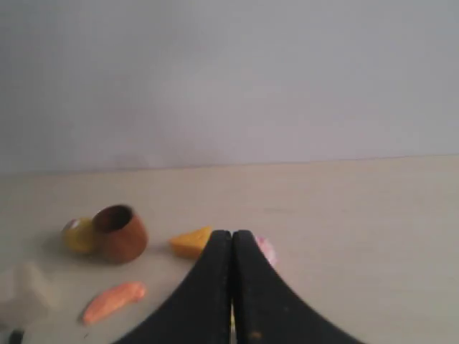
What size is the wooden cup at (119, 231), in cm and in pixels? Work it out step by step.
True size ≈ 9.0 cm
Edge pixels: (111, 207), (129, 261)
Size in pixels = sqrt((129 - 111)^2 + (261 - 207)^2) = 57 px
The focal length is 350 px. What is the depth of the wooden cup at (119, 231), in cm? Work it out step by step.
Distance from the camera = focal length * true size / size in pixels = 350 * 9.0 / 57 = 55.3 cm
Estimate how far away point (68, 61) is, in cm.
63.7
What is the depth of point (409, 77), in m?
0.58
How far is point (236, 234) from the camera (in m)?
0.11
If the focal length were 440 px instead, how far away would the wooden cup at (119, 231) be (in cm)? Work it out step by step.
Distance from the camera = focal length * true size / size in pixels = 440 * 9.0 / 57 = 69.5 cm
